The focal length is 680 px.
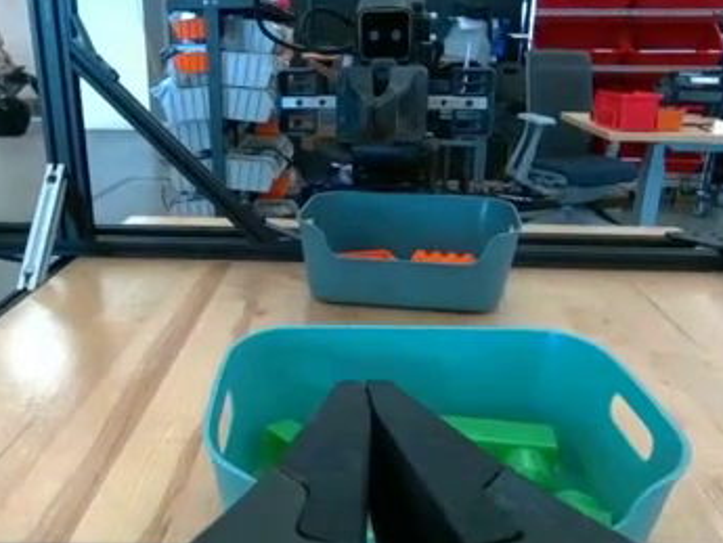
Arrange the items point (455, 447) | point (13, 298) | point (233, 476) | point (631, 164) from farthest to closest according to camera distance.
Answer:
point (631, 164) → point (13, 298) → point (233, 476) → point (455, 447)

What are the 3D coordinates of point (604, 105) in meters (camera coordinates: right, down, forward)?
(0.946, -0.649, 2.792)

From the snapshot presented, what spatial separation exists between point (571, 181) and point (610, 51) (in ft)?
4.42

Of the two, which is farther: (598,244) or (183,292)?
(598,244)

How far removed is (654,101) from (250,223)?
230.8cm

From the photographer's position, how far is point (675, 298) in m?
0.68

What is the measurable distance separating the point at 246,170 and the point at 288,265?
2.31 metres

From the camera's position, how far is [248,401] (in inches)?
14.83

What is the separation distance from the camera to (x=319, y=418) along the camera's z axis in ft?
0.29

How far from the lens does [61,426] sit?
418 mm

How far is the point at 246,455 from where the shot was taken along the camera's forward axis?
0.37 meters

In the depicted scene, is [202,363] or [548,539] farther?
[202,363]

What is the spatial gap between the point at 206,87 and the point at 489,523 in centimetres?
292.7

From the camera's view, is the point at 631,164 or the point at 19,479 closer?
the point at 19,479

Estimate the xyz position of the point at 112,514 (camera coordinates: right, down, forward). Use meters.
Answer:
(-0.131, 0.128, 0.343)

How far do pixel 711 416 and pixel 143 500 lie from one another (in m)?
0.37

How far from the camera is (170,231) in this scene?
0.80 meters

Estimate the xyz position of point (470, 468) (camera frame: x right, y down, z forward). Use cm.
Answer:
(1.2, 2.1, 7.4)

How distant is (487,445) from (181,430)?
0.619 ft

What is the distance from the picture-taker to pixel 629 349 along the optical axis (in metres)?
0.57

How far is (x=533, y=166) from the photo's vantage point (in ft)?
13.04

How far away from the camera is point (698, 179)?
4.99 metres

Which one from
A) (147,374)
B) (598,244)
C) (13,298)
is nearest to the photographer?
(147,374)
